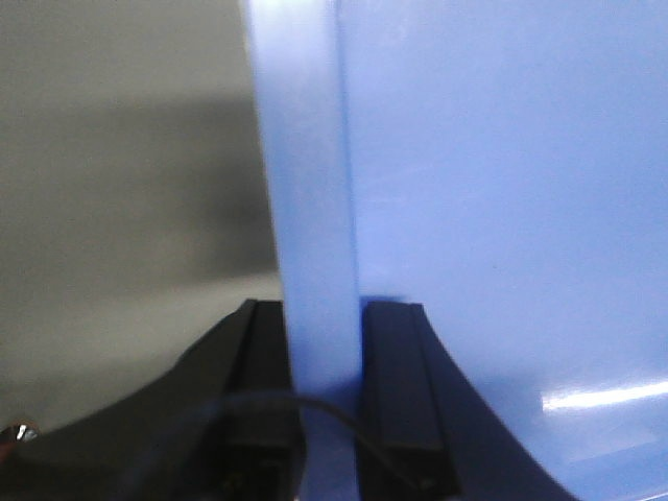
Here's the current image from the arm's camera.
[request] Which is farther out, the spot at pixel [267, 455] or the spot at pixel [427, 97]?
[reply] The spot at pixel [427, 97]
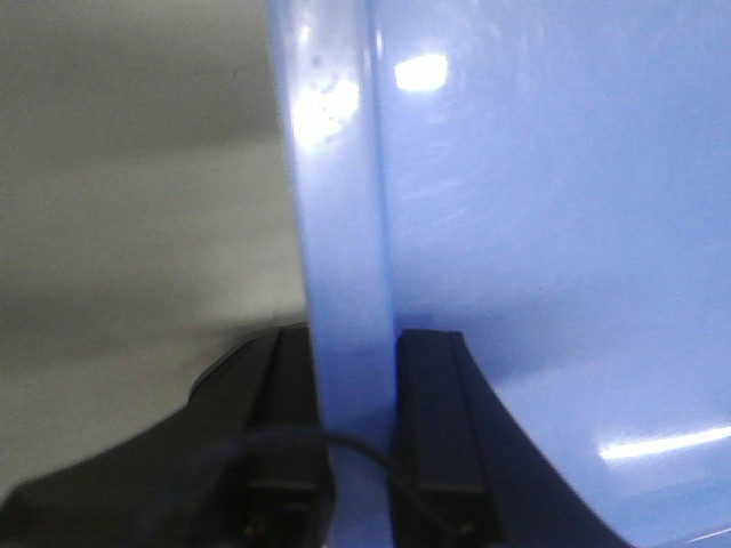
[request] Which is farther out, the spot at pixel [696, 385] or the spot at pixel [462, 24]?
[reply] The spot at pixel [696, 385]
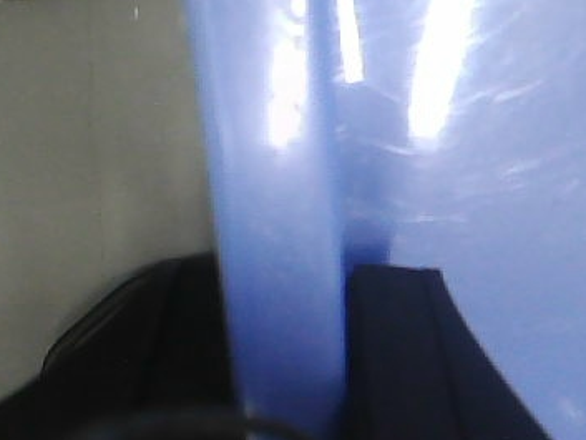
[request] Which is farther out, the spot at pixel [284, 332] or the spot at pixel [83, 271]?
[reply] The spot at pixel [83, 271]
